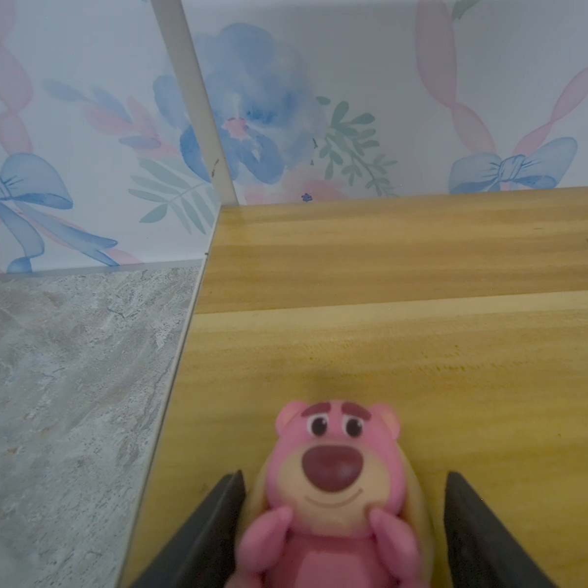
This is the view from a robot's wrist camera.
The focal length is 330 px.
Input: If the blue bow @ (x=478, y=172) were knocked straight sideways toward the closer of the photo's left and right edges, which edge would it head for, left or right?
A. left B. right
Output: B. right
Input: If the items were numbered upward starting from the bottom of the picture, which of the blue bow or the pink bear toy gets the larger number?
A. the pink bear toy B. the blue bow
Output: B. the blue bow
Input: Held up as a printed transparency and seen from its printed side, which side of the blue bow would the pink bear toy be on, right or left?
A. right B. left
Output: B. left
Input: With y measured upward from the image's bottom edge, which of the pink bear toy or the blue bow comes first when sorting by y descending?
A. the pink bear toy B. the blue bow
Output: B. the blue bow
